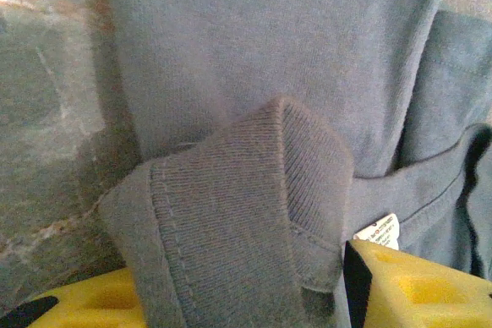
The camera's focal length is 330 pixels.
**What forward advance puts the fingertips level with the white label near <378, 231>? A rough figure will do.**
3 cm

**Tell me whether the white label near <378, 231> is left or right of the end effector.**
Right

